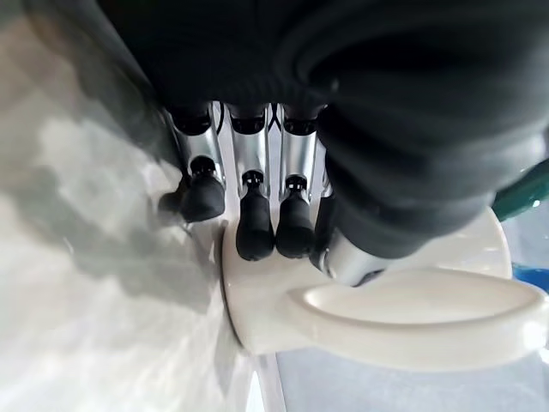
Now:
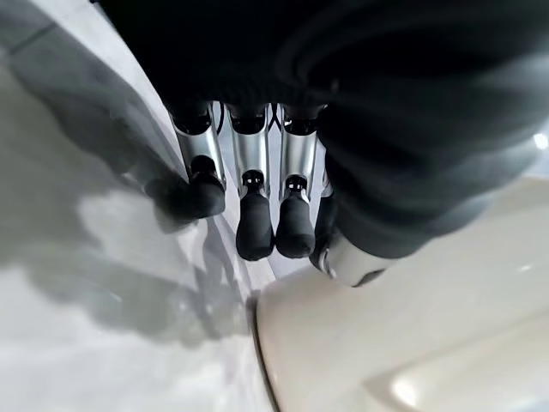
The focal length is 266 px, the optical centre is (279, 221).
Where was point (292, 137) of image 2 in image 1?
on the gripper
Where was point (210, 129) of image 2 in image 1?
on the gripper
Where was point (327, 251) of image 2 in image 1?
on the gripper
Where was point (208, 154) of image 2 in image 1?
on the gripper
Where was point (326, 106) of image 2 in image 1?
on the gripper
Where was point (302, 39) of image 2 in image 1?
on the gripper
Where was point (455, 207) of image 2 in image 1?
on the gripper
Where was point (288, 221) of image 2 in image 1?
on the gripper
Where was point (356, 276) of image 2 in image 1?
on the gripper
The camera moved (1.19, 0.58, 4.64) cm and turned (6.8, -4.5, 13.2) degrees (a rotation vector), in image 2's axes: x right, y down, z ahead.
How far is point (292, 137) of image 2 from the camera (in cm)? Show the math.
In image 1: it moves with the camera, so can't triangulate
Depth ≈ 11.7 cm
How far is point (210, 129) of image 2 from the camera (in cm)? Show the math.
In image 1: it moves with the camera, so can't triangulate
Depth ≈ 10.9 cm
